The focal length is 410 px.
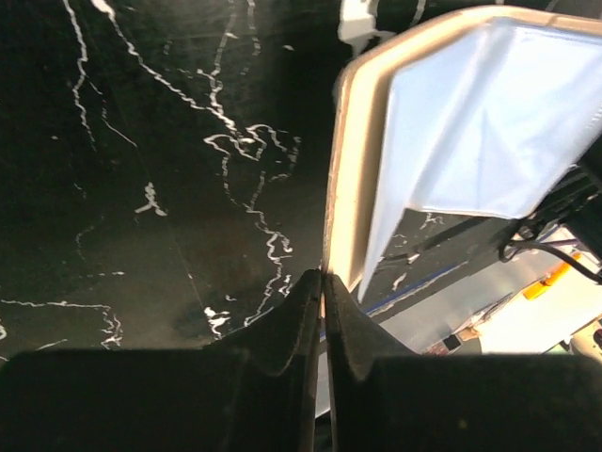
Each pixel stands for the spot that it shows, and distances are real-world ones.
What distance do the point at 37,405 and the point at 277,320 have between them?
66 mm

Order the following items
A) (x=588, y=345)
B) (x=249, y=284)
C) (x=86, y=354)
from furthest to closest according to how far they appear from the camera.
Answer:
(x=588, y=345) → (x=249, y=284) → (x=86, y=354)

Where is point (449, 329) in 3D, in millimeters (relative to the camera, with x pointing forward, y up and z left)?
(703, -183, -264)

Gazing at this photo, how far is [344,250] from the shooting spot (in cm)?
15.1

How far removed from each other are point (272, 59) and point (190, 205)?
0.056m

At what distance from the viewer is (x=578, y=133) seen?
0.160m

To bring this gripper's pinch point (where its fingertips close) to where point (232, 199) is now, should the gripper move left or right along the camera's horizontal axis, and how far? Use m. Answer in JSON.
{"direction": "left", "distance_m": 0.031}

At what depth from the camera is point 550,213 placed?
0.377 metres

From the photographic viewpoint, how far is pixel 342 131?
12.3cm

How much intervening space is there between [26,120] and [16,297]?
0.226 ft

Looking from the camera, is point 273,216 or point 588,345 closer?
point 273,216

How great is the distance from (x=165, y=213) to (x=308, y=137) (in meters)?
0.054

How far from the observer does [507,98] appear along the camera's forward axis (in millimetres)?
144

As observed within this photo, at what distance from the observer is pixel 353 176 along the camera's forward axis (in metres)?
0.136

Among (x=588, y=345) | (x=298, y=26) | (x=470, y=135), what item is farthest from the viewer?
(x=588, y=345)

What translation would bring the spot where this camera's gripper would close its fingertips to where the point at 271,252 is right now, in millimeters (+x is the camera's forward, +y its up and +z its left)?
(41, 7, 21)

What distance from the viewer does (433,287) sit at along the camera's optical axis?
39.8 centimetres

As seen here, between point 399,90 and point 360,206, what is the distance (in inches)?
1.68

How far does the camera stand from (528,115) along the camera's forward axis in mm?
151

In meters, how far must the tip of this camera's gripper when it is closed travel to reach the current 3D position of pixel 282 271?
0.065

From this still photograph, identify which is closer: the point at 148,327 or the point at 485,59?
the point at 485,59

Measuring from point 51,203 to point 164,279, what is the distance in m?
0.061

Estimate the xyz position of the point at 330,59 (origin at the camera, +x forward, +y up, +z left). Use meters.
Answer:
(0.118, 0.048, -0.009)

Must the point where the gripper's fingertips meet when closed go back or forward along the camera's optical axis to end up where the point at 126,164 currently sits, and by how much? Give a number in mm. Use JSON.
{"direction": "back", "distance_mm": 35}

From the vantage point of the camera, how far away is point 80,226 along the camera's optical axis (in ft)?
0.404

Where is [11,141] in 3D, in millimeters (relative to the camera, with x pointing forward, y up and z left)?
(95, 19, 64)

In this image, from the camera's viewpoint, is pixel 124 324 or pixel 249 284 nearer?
pixel 124 324
